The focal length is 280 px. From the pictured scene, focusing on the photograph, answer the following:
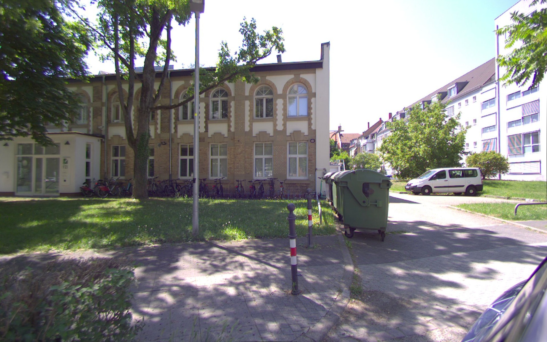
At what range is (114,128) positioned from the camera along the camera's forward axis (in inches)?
748

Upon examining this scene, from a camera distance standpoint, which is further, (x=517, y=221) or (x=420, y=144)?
(x=420, y=144)

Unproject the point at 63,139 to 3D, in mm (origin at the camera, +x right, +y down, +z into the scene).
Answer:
(-12606, -1673, 17236)

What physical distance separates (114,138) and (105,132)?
790mm

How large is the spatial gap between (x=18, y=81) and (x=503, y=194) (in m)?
25.5

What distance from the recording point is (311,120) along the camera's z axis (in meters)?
16.8

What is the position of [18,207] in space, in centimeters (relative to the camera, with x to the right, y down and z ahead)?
(-900, 138, 1011)

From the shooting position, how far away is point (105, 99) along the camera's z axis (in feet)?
62.2

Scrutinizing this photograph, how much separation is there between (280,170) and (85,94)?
14355 mm

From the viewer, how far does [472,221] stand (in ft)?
26.6

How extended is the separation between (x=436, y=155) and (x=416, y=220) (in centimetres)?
2236

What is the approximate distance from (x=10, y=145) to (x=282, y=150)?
1717cm

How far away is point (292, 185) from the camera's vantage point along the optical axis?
16.9m

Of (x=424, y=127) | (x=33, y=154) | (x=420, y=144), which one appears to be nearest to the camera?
(x=33, y=154)

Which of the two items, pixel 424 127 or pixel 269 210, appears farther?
pixel 424 127

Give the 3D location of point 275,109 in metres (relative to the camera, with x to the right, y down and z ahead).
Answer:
(0.37, -3.43, 17.18)

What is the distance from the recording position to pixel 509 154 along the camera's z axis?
33384mm

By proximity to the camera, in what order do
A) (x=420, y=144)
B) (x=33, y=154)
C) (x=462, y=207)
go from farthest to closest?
(x=420, y=144) > (x=33, y=154) > (x=462, y=207)

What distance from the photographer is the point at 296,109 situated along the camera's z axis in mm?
17603

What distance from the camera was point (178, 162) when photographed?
1833 centimetres

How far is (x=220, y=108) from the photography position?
22261 millimetres

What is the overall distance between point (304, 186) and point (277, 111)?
183 inches
